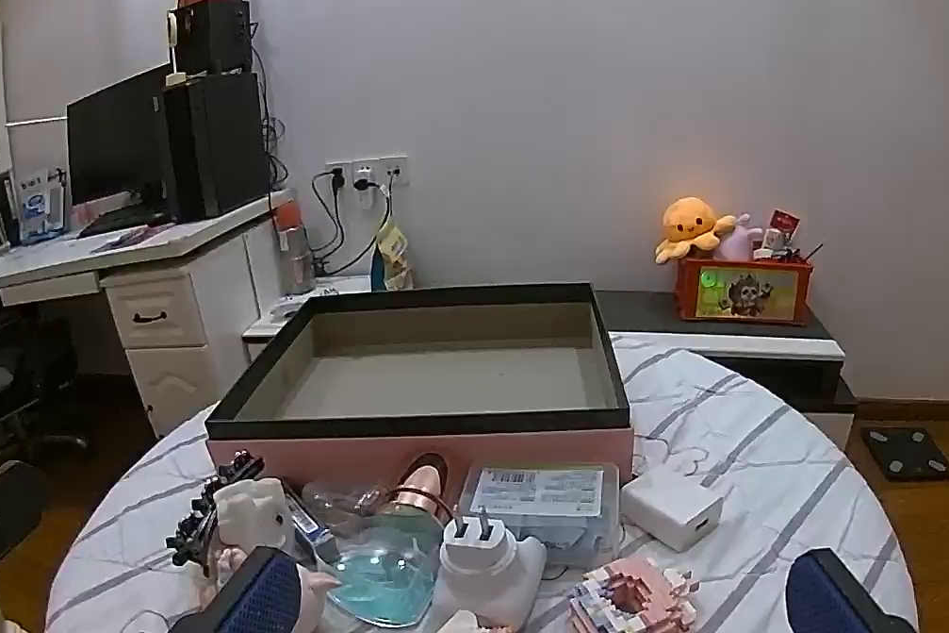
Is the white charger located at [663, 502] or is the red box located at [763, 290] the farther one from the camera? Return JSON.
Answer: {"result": "red box"}
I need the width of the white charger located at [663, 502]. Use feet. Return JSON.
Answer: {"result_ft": 0.2}
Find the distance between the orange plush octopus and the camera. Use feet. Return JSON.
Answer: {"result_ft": 4.3}
